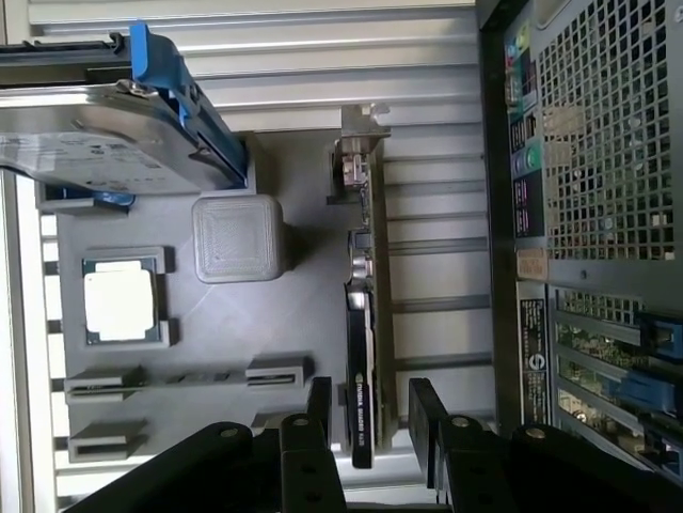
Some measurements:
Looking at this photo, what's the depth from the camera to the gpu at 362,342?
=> I'd estimate 205 millimeters.
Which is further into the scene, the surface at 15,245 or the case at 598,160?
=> The surface at 15,245 is farther.
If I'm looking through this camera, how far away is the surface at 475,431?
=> The surface at 475,431 sits about 109 millimeters away.
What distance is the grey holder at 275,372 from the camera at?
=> Looks like 254 millimeters.
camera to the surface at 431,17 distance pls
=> Approximately 284 millimeters.
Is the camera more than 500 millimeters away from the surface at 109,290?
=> no
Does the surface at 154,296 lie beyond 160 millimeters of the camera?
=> yes
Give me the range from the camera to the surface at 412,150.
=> The camera is 285 millimeters from the surface at 412,150.
